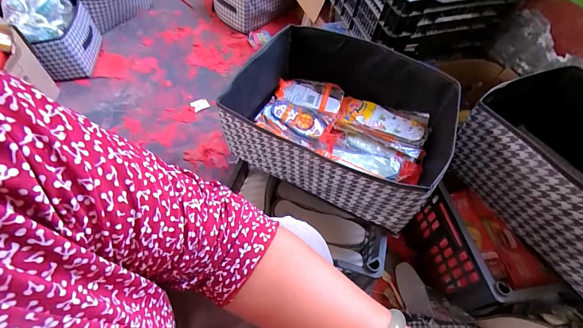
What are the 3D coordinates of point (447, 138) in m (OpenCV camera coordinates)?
(0.289, -0.048, 0.546)

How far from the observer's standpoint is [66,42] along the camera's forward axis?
1.222 m

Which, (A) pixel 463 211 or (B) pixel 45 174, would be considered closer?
(B) pixel 45 174

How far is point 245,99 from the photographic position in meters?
0.595

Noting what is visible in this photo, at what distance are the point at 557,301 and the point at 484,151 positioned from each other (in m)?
0.358

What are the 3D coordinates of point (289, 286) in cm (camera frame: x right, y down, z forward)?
(-0.2, 11.1, 26.7)

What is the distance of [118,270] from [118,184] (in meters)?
0.061

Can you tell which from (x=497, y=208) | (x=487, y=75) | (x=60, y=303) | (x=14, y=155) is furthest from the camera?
(x=487, y=75)

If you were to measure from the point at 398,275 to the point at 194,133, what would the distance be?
2.784 feet

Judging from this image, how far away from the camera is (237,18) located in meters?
1.544

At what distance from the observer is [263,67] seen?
63.1 centimetres

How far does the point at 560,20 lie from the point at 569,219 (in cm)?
58.8

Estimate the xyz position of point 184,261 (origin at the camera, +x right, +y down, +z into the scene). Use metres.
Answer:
(-0.090, 0.082, 0.248)

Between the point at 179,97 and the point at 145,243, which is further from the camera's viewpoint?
the point at 179,97

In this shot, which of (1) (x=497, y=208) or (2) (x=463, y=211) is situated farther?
(2) (x=463, y=211)

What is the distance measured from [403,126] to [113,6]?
1.543 m

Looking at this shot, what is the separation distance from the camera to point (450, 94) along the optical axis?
0.625 m

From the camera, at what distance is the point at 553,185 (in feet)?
1.628

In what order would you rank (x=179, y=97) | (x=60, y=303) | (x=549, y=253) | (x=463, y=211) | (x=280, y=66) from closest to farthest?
(x=60, y=303), (x=549, y=253), (x=280, y=66), (x=463, y=211), (x=179, y=97)

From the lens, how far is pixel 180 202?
0.242 m

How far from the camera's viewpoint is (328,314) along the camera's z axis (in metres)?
0.258

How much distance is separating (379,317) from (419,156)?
0.461 m

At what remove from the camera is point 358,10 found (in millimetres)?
921
